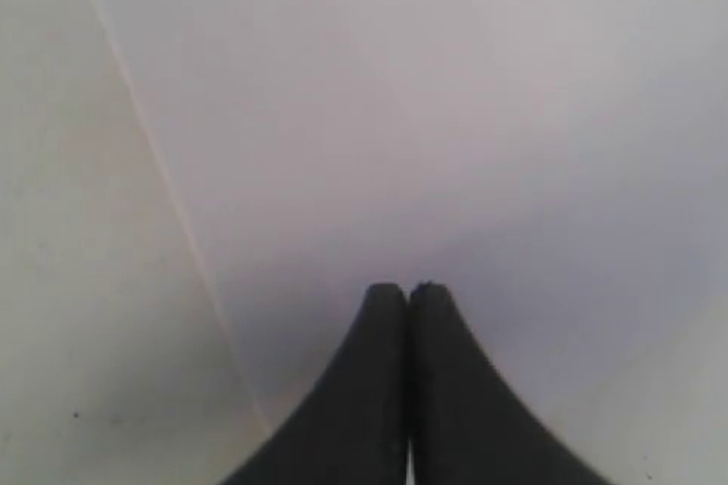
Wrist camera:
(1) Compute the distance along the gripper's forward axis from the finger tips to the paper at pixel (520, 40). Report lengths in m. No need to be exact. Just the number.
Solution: 0.05
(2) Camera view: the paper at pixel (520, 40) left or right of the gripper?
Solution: right
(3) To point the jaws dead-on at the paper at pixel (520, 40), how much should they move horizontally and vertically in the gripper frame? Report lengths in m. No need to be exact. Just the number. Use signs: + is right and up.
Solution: 0.02, 0.04
